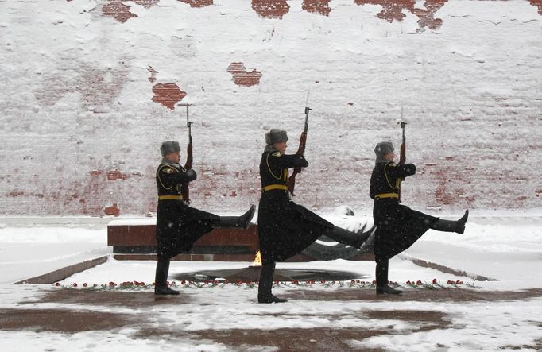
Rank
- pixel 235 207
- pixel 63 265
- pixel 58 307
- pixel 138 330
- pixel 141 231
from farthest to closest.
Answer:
1. pixel 235 207
2. pixel 141 231
3. pixel 63 265
4. pixel 58 307
5. pixel 138 330

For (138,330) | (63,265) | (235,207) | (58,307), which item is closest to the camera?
(138,330)

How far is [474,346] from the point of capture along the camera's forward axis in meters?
3.22

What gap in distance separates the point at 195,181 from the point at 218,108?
5.60 feet

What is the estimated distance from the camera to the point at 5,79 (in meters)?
14.2

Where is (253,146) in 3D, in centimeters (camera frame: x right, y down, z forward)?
(-39, -64, 1388)

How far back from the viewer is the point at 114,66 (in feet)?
46.6

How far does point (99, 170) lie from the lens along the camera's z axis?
13859 mm

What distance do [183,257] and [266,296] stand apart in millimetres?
5078

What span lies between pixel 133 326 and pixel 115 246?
20.7 ft

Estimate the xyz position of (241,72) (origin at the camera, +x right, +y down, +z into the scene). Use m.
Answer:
(-0.65, -2.31, 14.20)

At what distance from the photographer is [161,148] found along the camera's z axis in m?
5.68

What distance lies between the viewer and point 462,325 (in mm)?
3816

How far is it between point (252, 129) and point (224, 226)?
8591 mm

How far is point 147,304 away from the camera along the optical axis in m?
4.78

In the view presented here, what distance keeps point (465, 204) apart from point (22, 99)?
32.9ft

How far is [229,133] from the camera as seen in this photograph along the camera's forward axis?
1394 centimetres

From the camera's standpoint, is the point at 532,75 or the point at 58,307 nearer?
the point at 58,307

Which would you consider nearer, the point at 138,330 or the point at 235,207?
the point at 138,330

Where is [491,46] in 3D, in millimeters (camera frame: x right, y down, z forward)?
(4966, -2917, 14281)

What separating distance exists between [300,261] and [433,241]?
14.5 ft

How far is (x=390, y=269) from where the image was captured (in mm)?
8367
